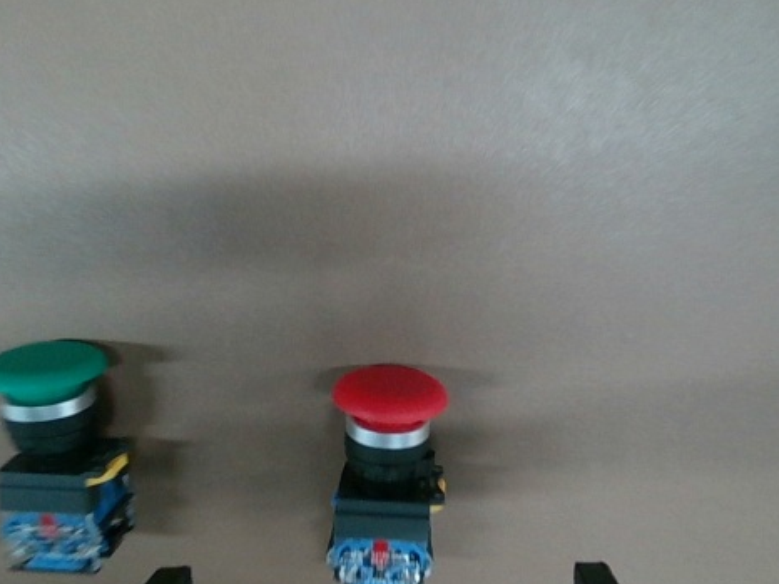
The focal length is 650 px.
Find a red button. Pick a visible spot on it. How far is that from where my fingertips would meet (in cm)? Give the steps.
Where the fingertips would meet: pixel (384, 576), depth ≈ 16.4 cm
Red button: pixel (386, 397), depth ≈ 21.2 cm
Ahead = object depth - fingertip depth = 21.2 - 16.4 = 4.8 cm
Right of the fingertips ≈ -0.2 cm
Down from the fingertips ≈ -4.1 cm
Total distance = √(ahead² + right² + down²) = √(4.8² + (-0.2)² + (-4.1)²) = 6.3 cm
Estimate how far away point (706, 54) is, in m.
0.20
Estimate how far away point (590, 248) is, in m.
0.22
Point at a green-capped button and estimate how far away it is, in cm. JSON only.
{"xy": [45, 372], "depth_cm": 21.1}
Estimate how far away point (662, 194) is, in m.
0.21
